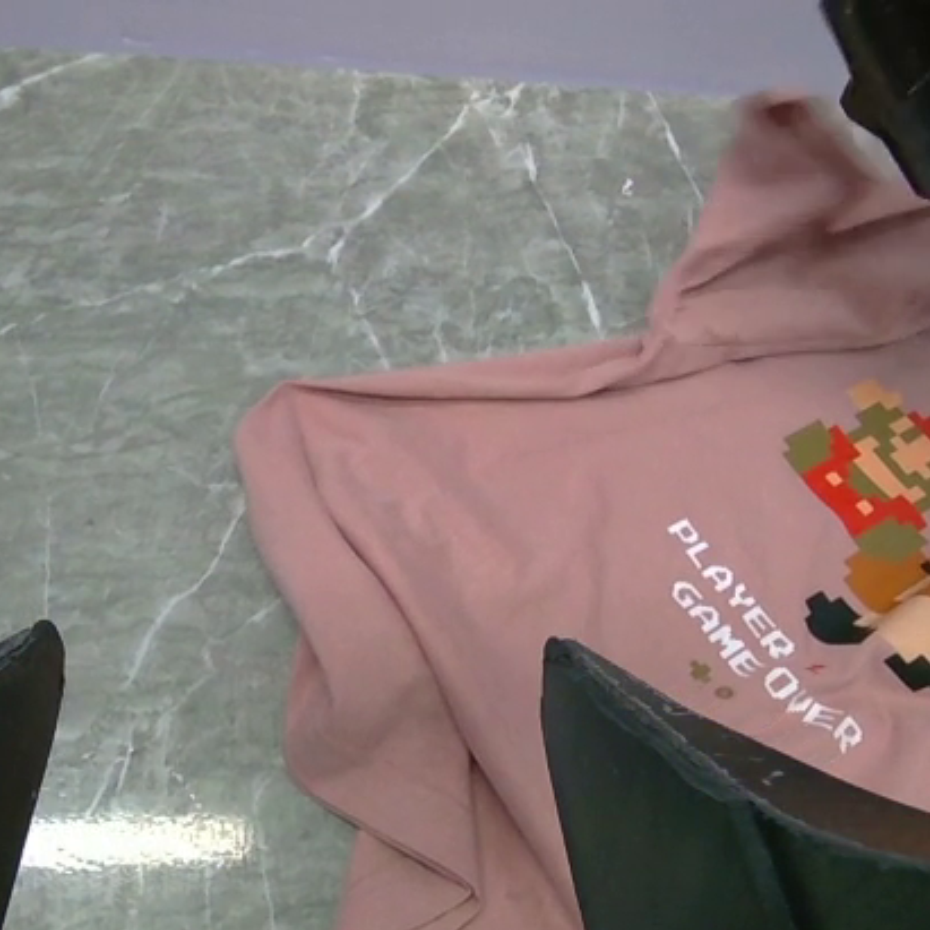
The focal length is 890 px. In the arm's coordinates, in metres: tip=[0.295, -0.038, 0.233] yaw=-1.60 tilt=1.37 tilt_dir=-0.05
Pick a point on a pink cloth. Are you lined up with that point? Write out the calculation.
Pink cloth: at (806, 469)
Where the gripper would land, going straight down: (254, 860)
Offset right in the image: about 0.269 m
Offset up in the image: about 0.197 m
Image right, in the arm's axes = (cos(yaw), sin(yaw)) = (cos(-1.60), sin(-1.60)) = (-0.029, -1.000)
Image up, in the arm's axes = (-sin(yaw), cos(yaw)) = (1.000, -0.029)
Move = offset right * image right + offset up * image up = 0.269 * (-0.029, -1.000) + 0.197 * (1.000, -0.029) = (0.189, -0.275) m
Target = tip + move = (0.295, -0.038) + (0.189, -0.275) = (0.484, -0.313) m
Distance to move = sqrt(0.189^2 + (-0.275)^2) = 0.334 m
Lined up (within 0.02 m)? 0.334 >= 0.02, so no
